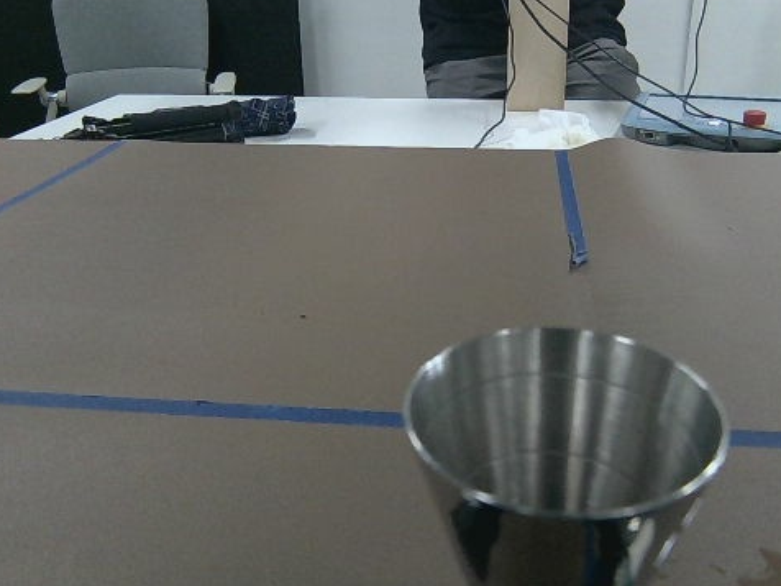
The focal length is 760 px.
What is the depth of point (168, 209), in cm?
54.2
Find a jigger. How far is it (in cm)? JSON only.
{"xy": [570, 445], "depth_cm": 14.1}
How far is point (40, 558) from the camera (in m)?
0.243
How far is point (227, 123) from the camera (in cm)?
103.1
